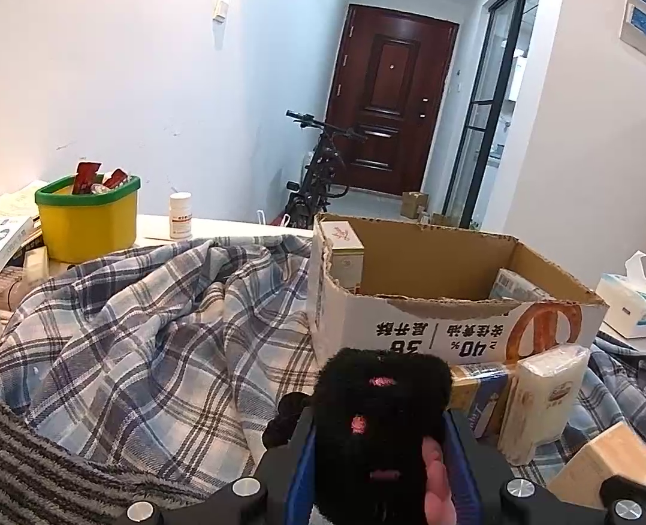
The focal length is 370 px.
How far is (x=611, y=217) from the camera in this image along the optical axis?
1346 millimetres

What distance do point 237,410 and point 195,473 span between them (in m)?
0.049

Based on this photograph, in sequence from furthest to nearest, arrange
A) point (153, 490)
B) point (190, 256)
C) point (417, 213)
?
point (417, 213) → point (190, 256) → point (153, 490)

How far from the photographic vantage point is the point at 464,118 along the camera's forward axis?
9.448 feet

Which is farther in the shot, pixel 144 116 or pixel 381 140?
pixel 381 140

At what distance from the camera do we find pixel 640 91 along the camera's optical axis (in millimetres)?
1082

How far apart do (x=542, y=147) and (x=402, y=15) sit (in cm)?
309.0

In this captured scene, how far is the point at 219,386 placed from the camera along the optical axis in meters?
0.231

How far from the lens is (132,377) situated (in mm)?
203

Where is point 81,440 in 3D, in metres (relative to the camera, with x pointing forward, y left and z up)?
(0.171, 0.154, -0.097)

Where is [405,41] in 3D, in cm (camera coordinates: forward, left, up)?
(350.4, -79.0, 249.7)

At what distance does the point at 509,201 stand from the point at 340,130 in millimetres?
1062

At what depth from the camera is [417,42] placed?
3.486 metres

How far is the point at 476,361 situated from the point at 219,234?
0.400m

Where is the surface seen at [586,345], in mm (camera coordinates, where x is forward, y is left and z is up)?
(228, -203, -59)

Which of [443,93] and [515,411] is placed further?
[443,93]

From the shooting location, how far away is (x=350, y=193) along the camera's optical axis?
3.961 m

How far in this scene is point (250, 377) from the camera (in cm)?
23.0

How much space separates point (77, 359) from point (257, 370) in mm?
136

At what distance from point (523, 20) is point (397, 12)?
6.588ft

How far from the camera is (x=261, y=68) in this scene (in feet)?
5.582

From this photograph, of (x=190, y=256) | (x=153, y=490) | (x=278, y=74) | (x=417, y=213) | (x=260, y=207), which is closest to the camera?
(x=153, y=490)

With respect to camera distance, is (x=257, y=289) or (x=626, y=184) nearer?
(x=257, y=289)
